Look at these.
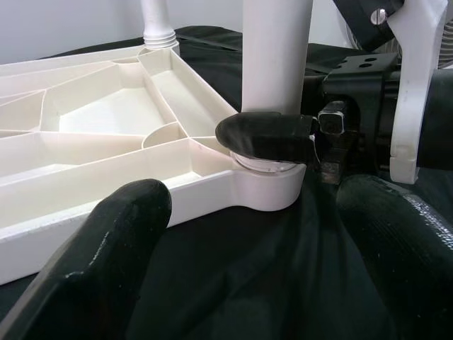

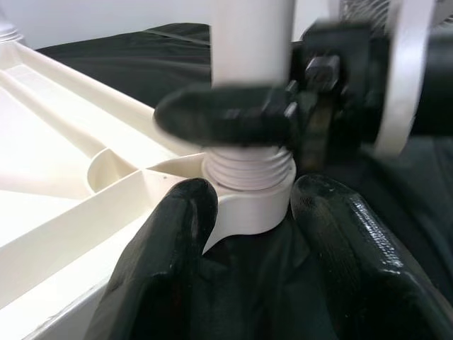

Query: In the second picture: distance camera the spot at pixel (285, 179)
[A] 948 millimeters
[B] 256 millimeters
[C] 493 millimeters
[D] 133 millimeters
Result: D
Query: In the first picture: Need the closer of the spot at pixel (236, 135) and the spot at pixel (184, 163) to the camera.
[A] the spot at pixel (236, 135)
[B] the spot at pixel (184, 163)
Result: A
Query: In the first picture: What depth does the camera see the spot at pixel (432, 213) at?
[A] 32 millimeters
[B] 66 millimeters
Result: B
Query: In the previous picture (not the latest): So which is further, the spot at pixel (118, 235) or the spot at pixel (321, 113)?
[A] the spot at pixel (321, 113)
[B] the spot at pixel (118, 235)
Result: A
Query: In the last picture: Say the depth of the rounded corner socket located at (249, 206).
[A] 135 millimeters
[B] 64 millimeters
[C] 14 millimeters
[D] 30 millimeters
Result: A
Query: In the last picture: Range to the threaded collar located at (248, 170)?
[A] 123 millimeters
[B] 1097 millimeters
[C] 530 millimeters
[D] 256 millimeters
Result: A
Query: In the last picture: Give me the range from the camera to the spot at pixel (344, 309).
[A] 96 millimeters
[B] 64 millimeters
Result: B
